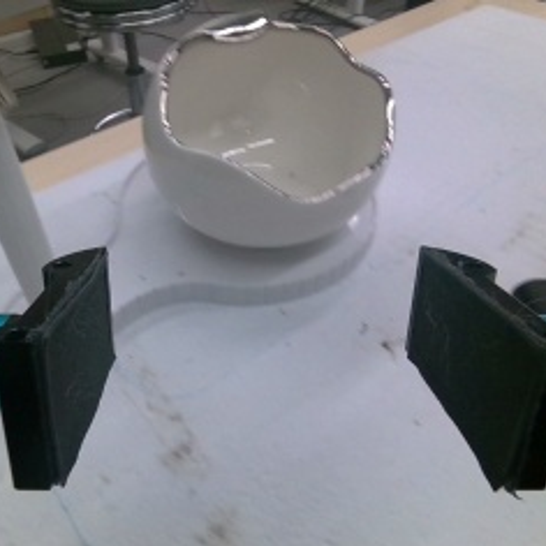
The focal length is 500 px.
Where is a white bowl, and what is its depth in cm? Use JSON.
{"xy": [271, 128], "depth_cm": 32.1}
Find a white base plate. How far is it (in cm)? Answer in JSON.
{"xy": [237, 288], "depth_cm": 27.7}
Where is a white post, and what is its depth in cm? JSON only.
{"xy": [1, 183], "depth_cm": 19.9}
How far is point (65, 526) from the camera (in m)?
0.206
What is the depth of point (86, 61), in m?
2.008
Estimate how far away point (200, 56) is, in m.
0.267
